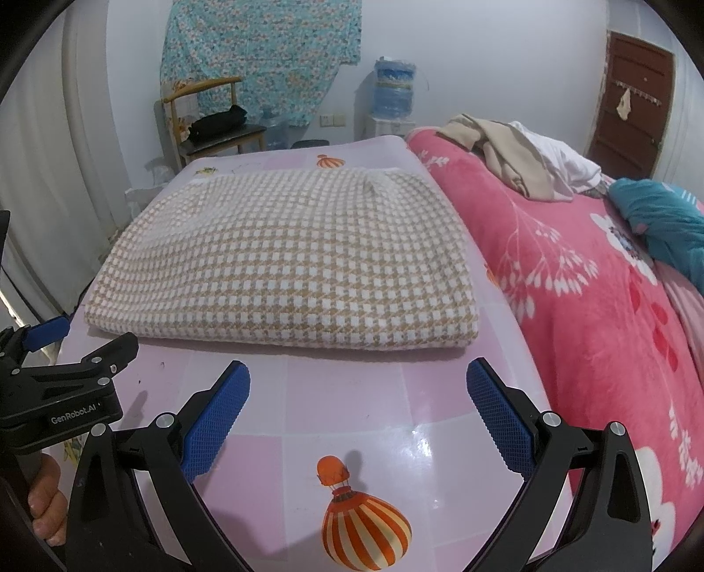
- Please verify whether the lens is less than 20 in from the spot at (286, 247). Return a boolean.
- true
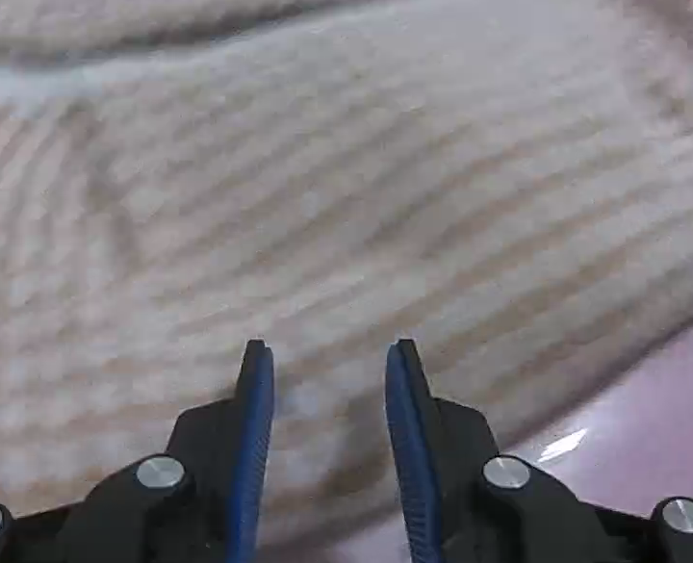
- Please verify whether the lens is less than 8 in from the spot at (323, 326). Return a boolean.
- true
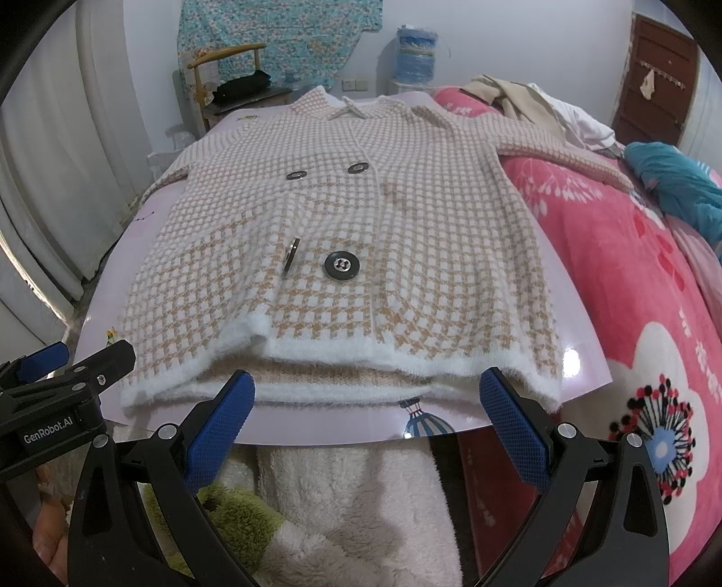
- Please verify whether the lens is less than 26 in from the spot at (459, 75). Return a boolean.
- false
